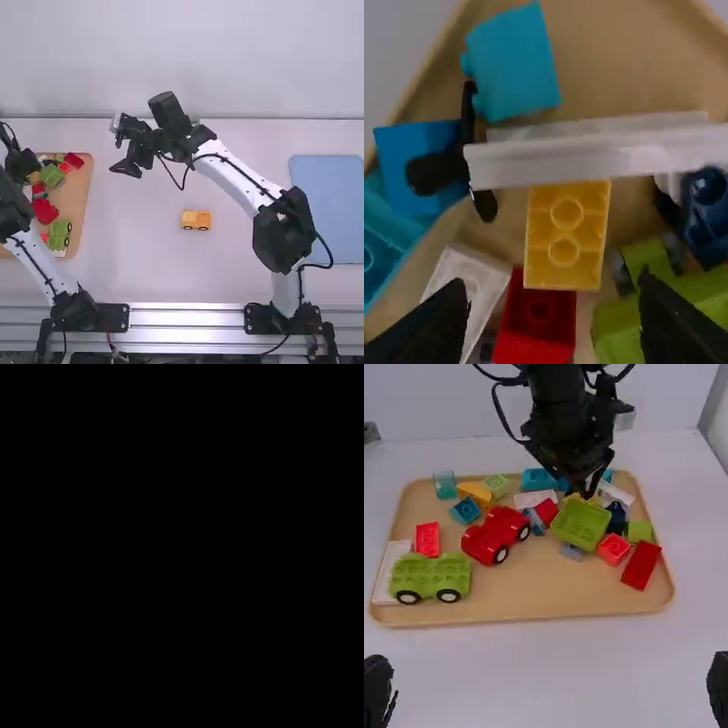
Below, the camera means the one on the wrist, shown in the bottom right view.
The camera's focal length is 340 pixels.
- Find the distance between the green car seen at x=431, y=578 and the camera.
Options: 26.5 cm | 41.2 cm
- 41.2 cm
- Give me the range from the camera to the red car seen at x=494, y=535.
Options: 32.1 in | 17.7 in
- 17.7 in
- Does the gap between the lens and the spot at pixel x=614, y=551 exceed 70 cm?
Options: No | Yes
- No
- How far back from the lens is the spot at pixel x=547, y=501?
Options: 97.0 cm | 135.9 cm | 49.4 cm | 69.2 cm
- 49.4 cm
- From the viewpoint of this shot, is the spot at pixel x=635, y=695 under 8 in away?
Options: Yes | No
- No
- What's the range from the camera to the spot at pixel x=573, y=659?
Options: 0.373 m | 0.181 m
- 0.373 m
